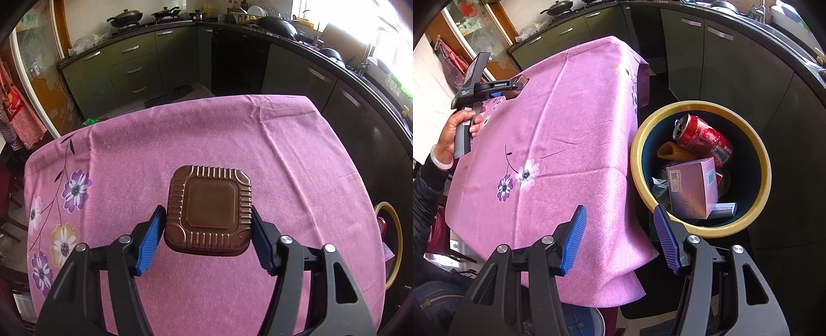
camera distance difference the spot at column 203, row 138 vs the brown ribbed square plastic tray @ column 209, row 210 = 12 centimetres
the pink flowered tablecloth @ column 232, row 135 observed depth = 22 centimetres
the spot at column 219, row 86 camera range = 127 centimetres
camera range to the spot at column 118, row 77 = 111 centimetres
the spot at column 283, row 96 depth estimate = 25 centimetres
